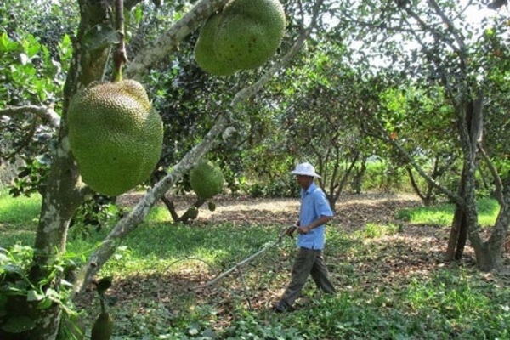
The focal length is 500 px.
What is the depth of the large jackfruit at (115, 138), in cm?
125.7
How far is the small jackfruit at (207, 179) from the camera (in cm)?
431.6
